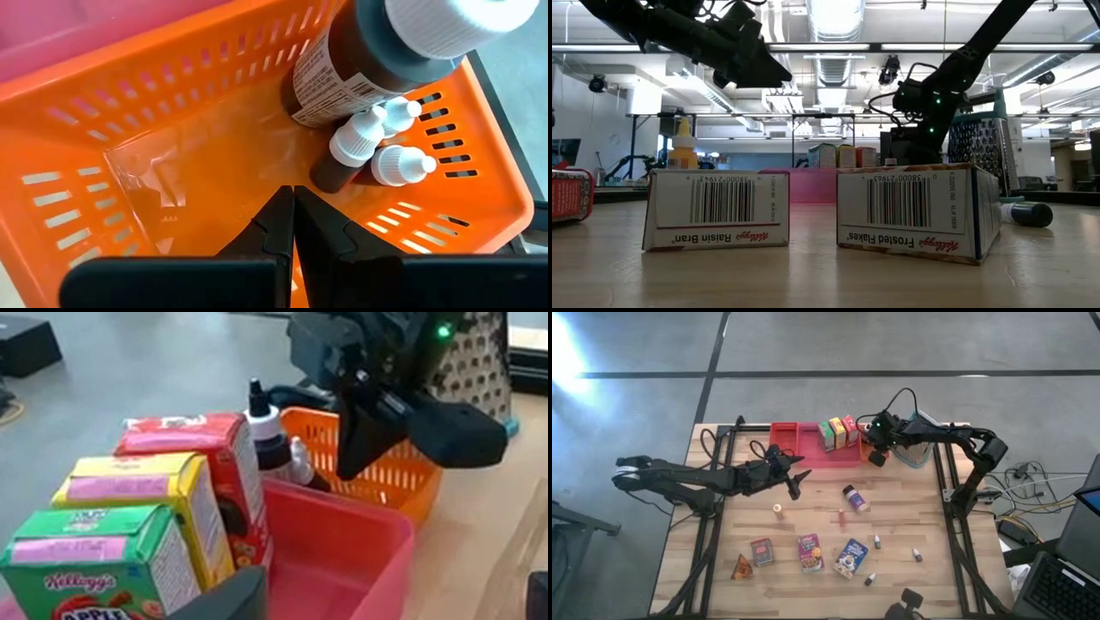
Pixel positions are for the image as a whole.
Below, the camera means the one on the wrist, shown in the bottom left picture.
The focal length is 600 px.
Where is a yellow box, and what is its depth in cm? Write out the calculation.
Position in the image: (148, 493)
Edges: (87, 457), (226, 534)
Apparent size = √((226 − 87)² + (534 − 457)²) = 159 px
Physical size ≈ 8.7 cm
Depth = focal length × physical size ÷ apparent size = 600 × 8.7 ÷ 159 = 32.8 cm
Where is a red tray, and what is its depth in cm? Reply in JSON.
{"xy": [340, 594], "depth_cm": 40.3}
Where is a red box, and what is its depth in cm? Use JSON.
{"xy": [192, 445], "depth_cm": 33.7}
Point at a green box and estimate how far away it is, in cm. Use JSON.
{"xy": [100, 585], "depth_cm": 27.3}
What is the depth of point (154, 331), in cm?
333.7
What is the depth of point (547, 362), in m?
0.64
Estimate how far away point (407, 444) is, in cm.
47.6
